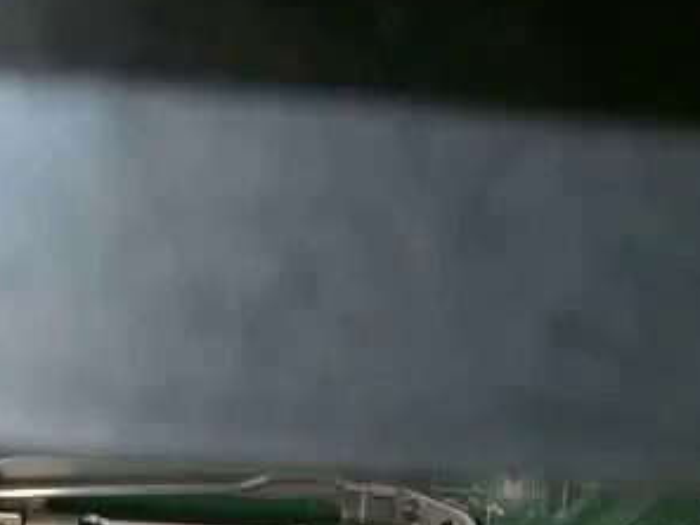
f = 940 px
Query: Report the depth value at the point at x=109, y=502. Tell me briefly.
Result: Maybe 163 millimetres.
Query: What's the camera's distance to the point at x=41, y=502? Tell me briefly.
Result: Its depth is about 162 millimetres.
Query: What's the range from the camera to the point at x=509, y=490? Tell me briefly.
Result: It's roughly 179 millimetres from the lens.
Query: How far is the point at x=109, y=502 to the point at x=509, y=490? Tell me briefly.
Result: It's about 73 millimetres.
Query: I'd like the distance from the camera to the point at x=48, y=519. Tell me briefly.
Result: 161 millimetres.
Query: distance camera the point at x=554, y=495
Tell me briefly.
Result: About 181 millimetres.
Query: Report the depth value at the point at x=651, y=495. Tell me briefly.
Result: About 184 millimetres.
